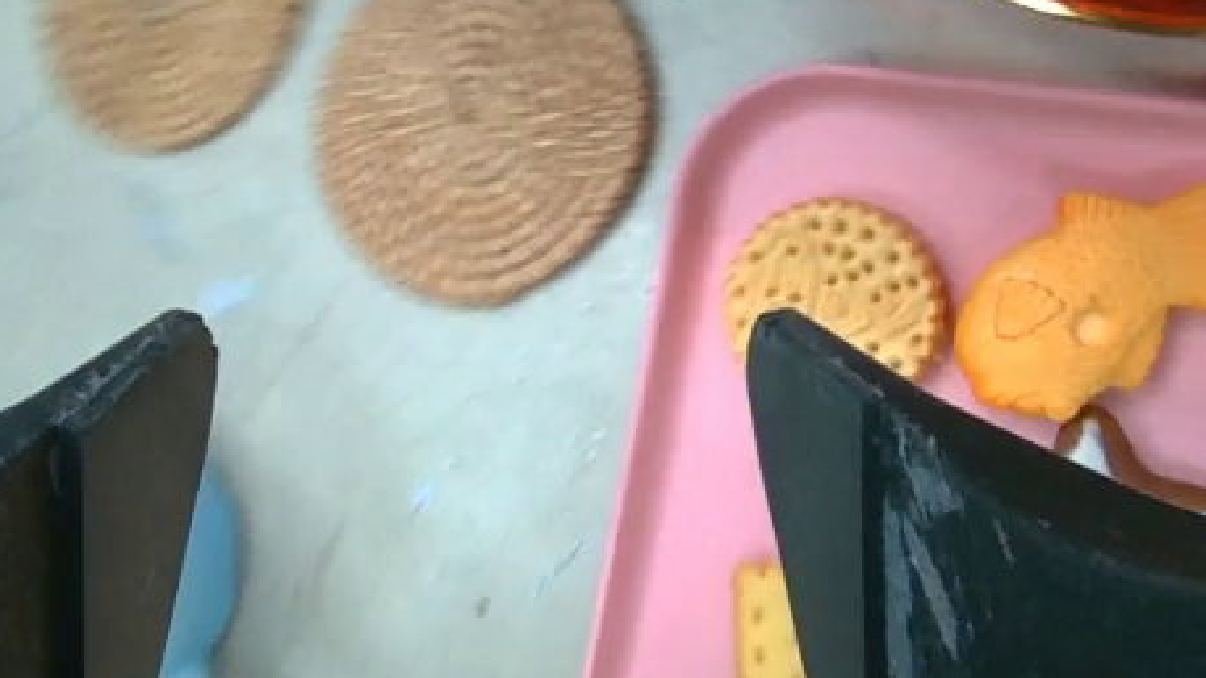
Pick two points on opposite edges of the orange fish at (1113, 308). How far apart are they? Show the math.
True size ≈ 3.9 cm
Opposite edges: (1062, 204), (1147, 376)
Size in the image = √((1147 − 1062)² + (376 − 204)²) = 192 px
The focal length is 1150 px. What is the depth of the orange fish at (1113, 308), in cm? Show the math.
Distance from the camera = focal length × true size / size in the image = 1150 × 3.9 / 192 = 23.4 cm
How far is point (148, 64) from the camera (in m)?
0.36
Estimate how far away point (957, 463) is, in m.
0.09
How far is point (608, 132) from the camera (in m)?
0.29
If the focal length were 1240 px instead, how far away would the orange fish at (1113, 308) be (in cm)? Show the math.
Distance from the camera = focal length × true size / size in the image = 1240 × 3.9 / 192 = 25.2 cm
